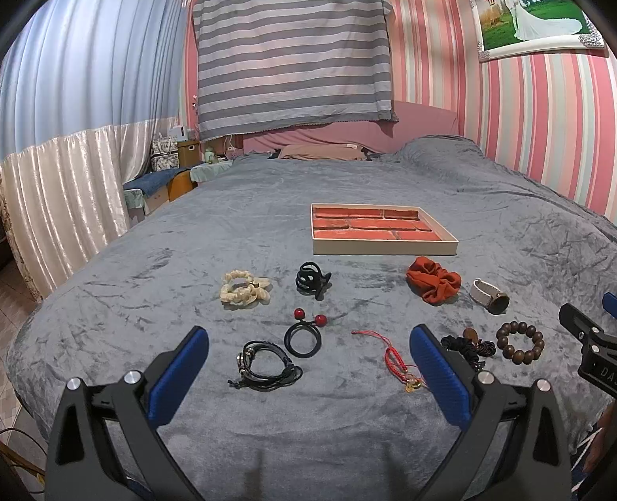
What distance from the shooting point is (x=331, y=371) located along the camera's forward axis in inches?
10.03

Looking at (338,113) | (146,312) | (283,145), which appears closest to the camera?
(146,312)

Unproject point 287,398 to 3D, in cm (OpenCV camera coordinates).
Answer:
(-2.3, 15.6, 22.3)

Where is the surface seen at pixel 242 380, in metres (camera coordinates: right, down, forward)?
(-0.073, 0.145, 0.238)

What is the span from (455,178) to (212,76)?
7.043 ft

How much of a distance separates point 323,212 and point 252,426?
0.59 metres

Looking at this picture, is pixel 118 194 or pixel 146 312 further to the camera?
pixel 118 194

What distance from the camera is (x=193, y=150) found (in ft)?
6.85

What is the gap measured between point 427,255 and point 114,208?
5.943ft

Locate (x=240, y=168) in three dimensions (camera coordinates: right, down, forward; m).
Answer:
(-0.425, -0.518, 1.430)

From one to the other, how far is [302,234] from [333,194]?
14.74 inches

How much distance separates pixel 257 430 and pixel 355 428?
0.10m

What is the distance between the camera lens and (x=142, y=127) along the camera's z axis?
1557 mm

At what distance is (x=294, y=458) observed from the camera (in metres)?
0.16

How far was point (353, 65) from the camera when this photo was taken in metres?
1.61

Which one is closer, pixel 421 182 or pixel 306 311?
pixel 306 311

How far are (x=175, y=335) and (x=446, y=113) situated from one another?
8.365 ft

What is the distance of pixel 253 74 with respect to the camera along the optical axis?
1.69 metres

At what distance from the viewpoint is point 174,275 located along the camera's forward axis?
0.42 m

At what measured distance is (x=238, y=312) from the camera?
0.35 metres

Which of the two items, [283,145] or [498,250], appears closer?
[498,250]

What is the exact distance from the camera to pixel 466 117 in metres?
1.65

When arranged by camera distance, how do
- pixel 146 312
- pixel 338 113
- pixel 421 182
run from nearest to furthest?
pixel 146 312
pixel 421 182
pixel 338 113
